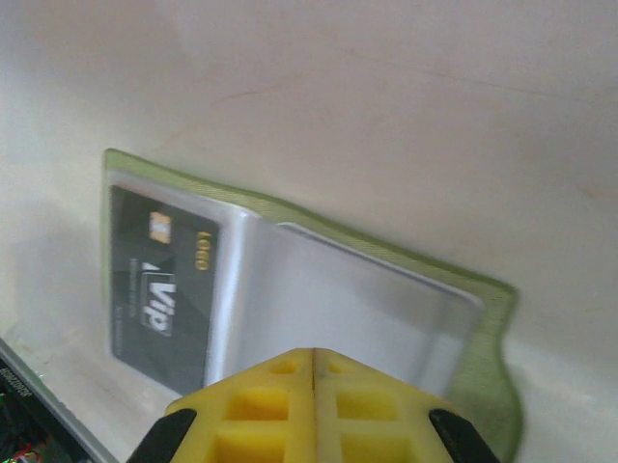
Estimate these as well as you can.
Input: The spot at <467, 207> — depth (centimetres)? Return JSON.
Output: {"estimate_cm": 10.1}
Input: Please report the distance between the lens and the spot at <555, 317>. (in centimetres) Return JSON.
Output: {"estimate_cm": 9.5}
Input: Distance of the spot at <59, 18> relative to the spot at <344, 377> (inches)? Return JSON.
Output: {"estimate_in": 8.3}
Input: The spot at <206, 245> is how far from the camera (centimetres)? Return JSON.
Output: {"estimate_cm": 13.7}
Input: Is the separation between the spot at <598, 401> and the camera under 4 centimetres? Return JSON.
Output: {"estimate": false}
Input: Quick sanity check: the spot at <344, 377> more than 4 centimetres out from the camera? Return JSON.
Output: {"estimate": true}
